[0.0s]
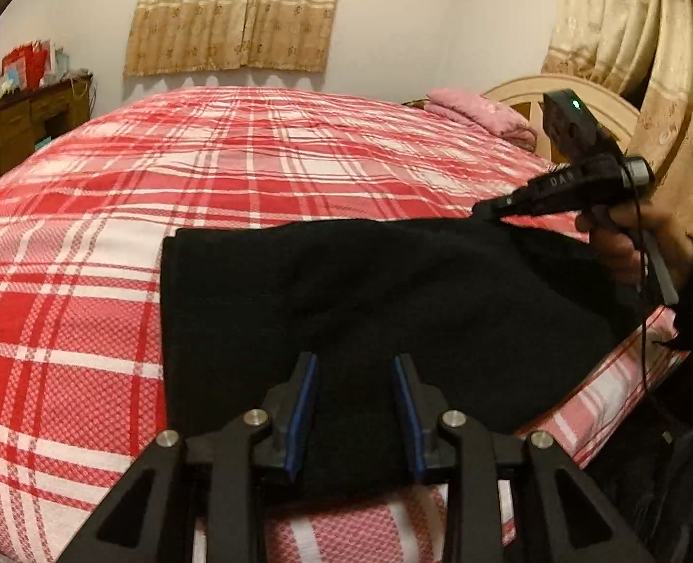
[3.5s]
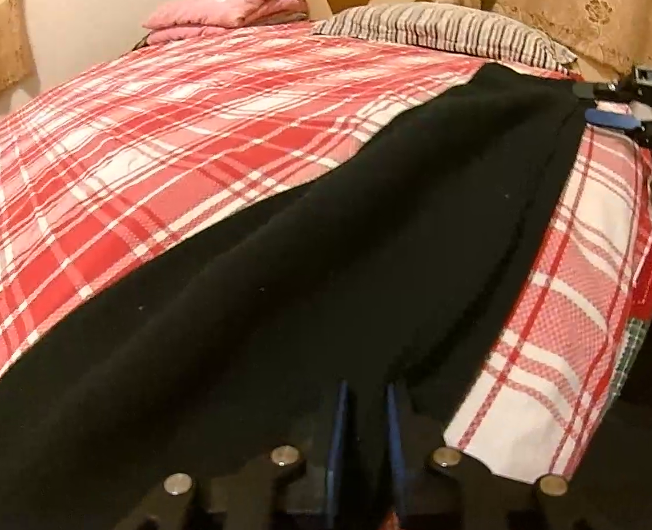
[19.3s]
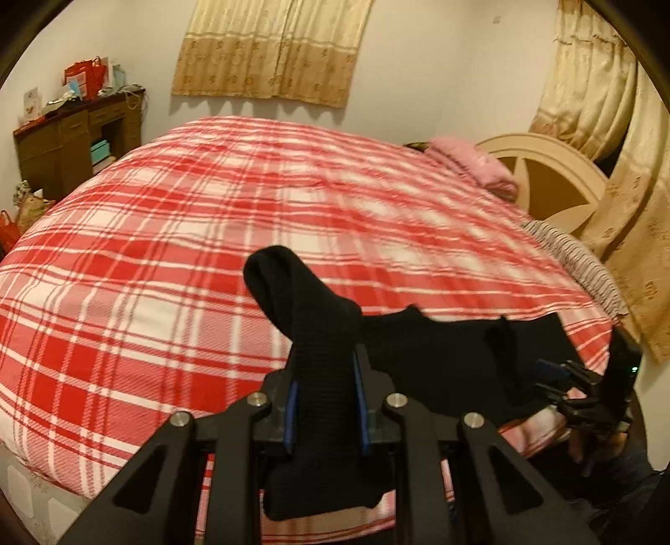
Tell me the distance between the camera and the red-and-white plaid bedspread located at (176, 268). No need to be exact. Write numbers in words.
Twenty-six centimetres.
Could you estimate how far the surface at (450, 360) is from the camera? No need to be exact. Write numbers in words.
Twenty-six centimetres.
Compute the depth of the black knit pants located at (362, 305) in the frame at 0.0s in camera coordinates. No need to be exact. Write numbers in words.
Fourteen centimetres.
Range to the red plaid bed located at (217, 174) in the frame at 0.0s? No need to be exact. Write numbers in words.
Twenty-four centimetres.
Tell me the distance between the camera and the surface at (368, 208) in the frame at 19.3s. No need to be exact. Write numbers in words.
Fifty centimetres.
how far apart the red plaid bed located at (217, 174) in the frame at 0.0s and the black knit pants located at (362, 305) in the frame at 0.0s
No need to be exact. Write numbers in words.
Twenty centimetres.
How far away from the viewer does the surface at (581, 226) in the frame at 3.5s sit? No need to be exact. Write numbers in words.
Sixteen centimetres.
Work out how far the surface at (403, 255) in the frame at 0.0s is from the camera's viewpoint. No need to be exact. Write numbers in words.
Sixteen centimetres.
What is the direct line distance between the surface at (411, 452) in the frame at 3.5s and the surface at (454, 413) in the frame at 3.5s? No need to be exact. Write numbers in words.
Five centimetres.
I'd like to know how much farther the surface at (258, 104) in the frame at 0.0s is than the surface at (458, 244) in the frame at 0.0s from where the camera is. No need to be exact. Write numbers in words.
Forty-three centimetres.
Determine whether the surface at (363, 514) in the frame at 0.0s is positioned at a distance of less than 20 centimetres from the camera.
Yes.
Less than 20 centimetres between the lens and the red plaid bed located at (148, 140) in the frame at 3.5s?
No.
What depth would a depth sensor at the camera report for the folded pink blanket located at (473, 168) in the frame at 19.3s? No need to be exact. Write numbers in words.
One hundred thirteen centimetres.
